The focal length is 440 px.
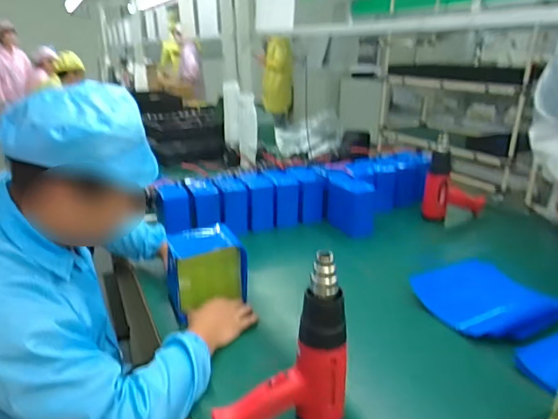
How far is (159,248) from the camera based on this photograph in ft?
3.398

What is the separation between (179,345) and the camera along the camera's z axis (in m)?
0.705

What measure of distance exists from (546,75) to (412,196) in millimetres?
483

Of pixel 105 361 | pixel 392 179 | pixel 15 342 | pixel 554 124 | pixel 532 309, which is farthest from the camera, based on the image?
pixel 392 179

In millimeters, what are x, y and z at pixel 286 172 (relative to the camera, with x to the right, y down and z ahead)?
(21, -116, 1373)

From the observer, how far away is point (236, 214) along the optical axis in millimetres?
1271

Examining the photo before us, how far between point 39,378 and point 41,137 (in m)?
0.319

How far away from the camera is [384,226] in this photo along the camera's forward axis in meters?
1.493

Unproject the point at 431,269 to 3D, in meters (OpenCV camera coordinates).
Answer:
(0.406, 0.160, 1.188)

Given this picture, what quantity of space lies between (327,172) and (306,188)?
88mm

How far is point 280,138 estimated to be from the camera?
85.44 inches

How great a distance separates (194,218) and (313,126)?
3.343 feet

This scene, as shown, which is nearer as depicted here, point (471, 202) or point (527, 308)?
point (527, 308)

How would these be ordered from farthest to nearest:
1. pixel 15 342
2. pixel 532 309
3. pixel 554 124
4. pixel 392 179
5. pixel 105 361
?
1. pixel 392 179
2. pixel 554 124
3. pixel 532 309
4. pixel 105 361
5. pixel 15 342

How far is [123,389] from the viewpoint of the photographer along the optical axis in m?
0.593

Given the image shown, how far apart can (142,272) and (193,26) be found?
160.9 centimetres

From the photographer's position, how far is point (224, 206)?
1254 mm

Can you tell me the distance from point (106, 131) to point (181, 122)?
5.186 feet

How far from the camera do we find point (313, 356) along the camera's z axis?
593mm

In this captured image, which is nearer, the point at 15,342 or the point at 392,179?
the point at 15,342

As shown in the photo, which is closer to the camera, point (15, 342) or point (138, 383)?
point (15, 342)

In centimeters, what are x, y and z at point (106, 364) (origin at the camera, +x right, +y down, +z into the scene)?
(-24.5, 22.0, 60.4)

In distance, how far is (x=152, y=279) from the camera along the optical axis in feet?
3.447
